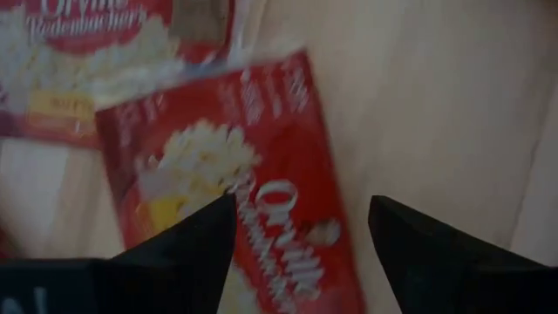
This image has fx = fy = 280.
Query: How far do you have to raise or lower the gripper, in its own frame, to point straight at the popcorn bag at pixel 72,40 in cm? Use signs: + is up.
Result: +6.5
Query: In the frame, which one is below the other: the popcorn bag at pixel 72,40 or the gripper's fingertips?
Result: the gripper's fingertips
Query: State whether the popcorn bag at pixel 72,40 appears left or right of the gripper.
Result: left
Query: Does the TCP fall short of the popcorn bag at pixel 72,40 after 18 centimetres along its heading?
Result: no
